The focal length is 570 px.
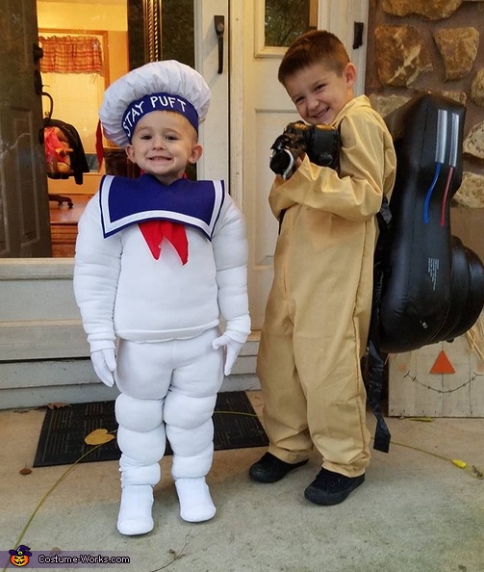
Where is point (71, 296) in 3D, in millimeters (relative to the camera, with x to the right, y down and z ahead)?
(-754, 45, 2508)

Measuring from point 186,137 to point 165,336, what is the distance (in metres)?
0.53

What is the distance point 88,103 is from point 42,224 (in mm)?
858

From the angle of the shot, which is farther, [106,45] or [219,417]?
[106,45]

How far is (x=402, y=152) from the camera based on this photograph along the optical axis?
1627 mm

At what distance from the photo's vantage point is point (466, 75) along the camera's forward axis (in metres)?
2.39

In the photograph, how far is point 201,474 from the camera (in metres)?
1.65

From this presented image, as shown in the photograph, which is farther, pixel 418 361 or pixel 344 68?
pixel 418 361

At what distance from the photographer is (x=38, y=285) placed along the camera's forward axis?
2.48 meters

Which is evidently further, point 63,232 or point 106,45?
point 106,45

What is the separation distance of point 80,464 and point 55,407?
21.9 inches

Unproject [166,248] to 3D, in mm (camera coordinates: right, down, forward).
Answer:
(-199, -98, 1502)

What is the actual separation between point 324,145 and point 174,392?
2.59 feet

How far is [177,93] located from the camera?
1.49m

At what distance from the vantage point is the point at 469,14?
2.35 meters

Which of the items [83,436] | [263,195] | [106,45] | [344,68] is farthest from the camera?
[106,45]

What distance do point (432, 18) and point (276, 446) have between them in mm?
1822

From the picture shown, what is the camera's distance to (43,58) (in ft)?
9.92

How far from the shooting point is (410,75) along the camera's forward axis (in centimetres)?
235

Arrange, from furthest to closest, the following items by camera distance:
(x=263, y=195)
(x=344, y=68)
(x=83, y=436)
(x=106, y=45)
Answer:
(x=106, y=45) > (x=263, y=195) > (x=83, y=436) > (x=344, y=68)

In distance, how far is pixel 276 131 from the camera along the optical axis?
2.65 meters

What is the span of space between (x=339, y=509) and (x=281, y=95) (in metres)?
1.80

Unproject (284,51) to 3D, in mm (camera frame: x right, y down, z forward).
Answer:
(192, -1064, 2574)
